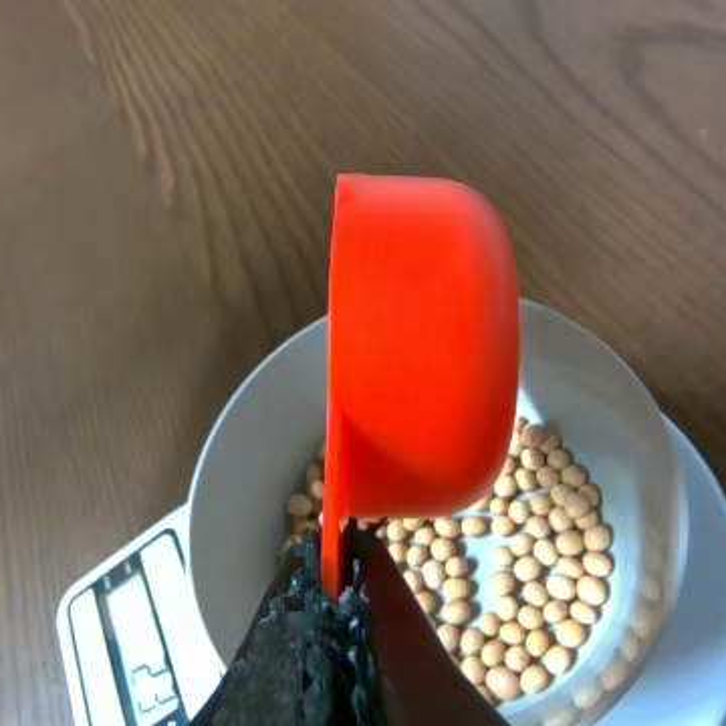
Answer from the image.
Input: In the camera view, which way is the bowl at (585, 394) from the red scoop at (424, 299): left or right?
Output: right
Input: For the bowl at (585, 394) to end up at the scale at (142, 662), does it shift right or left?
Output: left
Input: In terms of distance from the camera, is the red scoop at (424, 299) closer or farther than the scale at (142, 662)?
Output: closer
